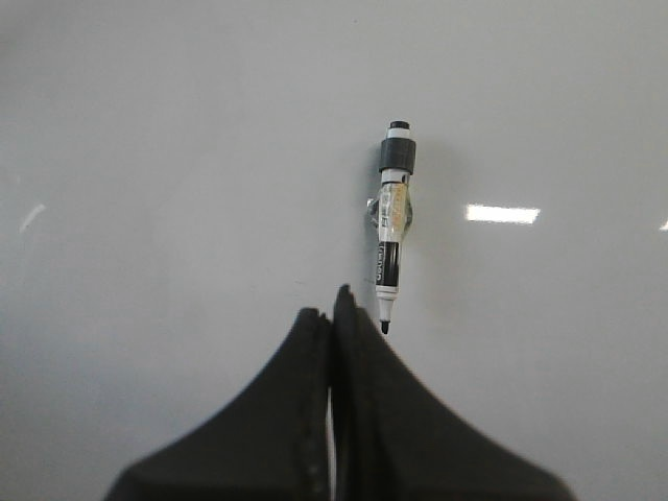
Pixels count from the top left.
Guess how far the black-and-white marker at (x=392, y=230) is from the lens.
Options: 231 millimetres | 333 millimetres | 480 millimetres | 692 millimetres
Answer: 333 millimetres
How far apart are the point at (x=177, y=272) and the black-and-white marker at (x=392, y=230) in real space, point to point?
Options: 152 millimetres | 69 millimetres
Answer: 152 millimetres
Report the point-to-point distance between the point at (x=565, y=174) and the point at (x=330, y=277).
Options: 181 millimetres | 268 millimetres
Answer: 181 millimetres
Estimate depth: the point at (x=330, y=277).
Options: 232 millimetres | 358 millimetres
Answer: 358 millimetres
